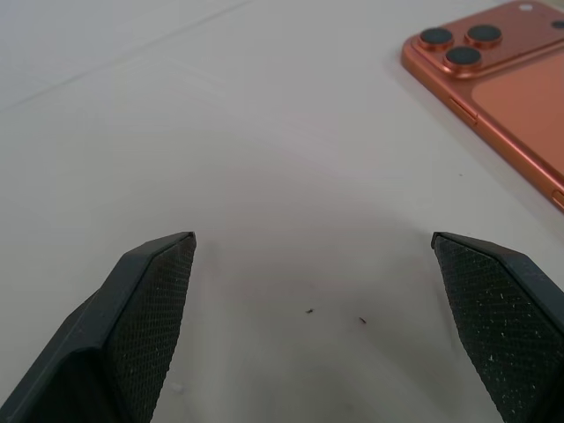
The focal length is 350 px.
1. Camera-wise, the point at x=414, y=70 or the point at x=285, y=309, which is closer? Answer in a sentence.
In this photo, of the point at x=414, y=70 and the point at x=285, y=309, the one closer to the camera is the point at x=285, y=309.
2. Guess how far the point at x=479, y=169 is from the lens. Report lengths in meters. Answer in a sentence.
The range from the camera to the point at x=479, y=169 is 0.127 m.
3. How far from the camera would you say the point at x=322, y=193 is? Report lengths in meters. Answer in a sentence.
Relative to the camera, the point at x=322, y=193 sits at a depth of 0.127 m.
